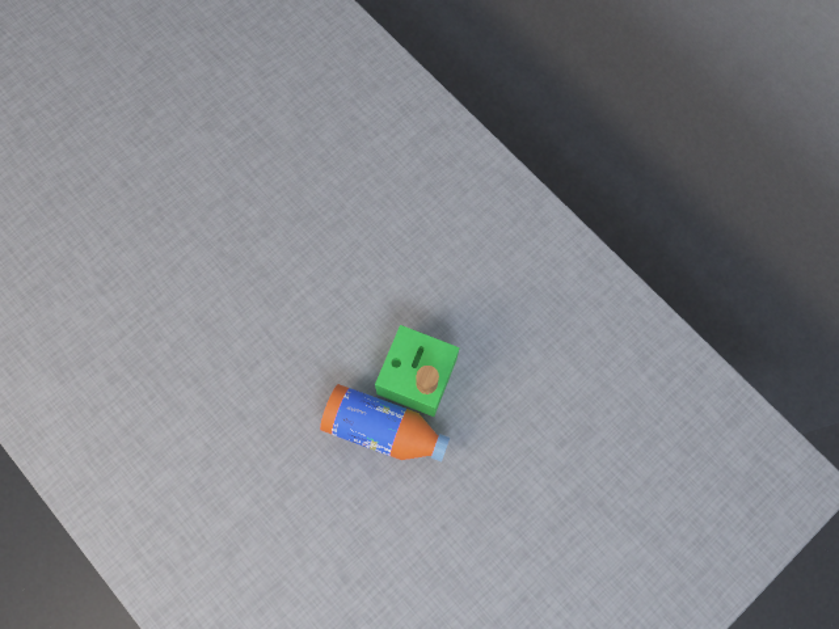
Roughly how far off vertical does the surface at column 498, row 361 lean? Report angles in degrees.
~90 degrees
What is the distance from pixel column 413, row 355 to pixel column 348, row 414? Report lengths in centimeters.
~10.2 cm
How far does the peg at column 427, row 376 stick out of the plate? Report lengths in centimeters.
~3.9 cm
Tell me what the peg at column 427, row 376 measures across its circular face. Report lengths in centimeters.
~2.5 cm
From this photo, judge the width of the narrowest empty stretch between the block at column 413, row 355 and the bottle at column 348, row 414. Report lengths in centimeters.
~0.7 cm
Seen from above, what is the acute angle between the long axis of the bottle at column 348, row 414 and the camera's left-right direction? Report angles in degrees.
~20 degrees
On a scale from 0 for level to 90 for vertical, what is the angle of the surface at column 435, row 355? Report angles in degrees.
~0 degrees
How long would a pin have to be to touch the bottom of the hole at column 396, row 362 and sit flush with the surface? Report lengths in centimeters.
~1.1 cm
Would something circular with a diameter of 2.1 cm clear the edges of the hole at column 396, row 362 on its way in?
nope
